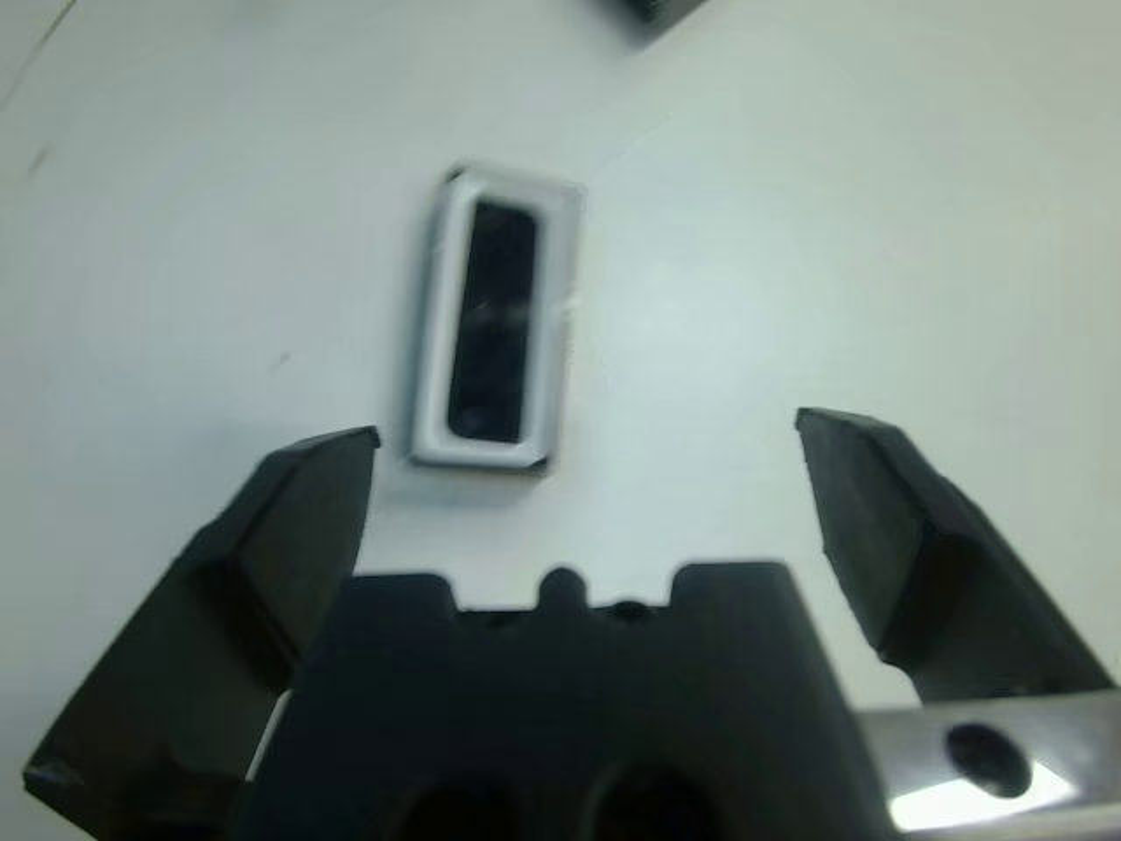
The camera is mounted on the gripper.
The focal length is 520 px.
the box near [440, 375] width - 4.9 cm
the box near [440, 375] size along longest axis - 10.4 cm
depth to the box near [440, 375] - 16.5 cm
